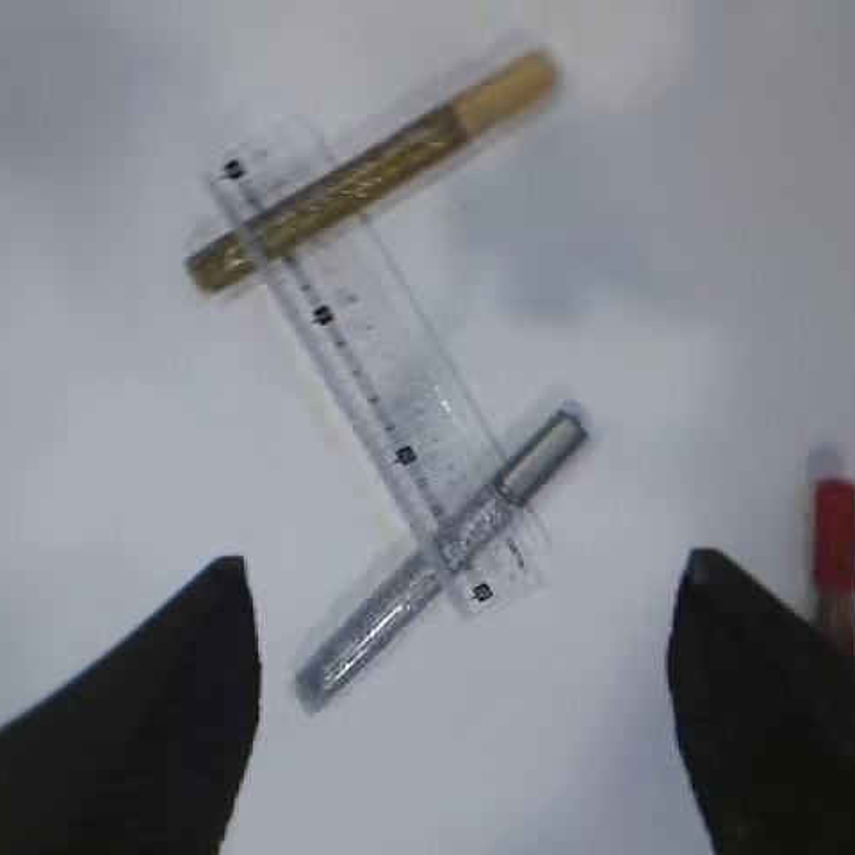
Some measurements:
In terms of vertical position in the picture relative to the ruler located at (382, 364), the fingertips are further down.
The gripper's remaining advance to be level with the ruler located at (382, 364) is 16.5 centimetres.
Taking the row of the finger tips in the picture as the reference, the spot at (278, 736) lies below it.
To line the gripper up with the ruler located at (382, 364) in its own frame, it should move 2.3 centimetres left and 3.6 centimetres down.
